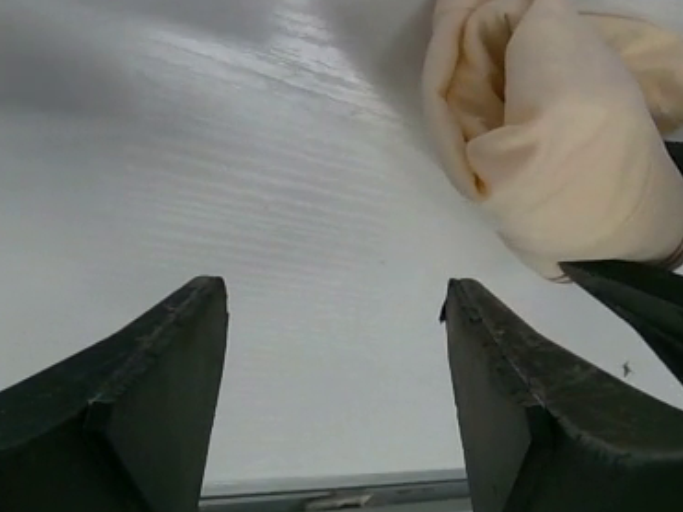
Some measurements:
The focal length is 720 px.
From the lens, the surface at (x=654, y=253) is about 19.4 cm away.
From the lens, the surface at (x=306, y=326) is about 24.4 cm away.
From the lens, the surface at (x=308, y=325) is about 24.4 cm away.
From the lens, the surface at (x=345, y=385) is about 27.4 cm away.
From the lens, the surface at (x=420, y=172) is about 21.7 cm away.
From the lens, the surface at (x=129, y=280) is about 20.5 cm away.
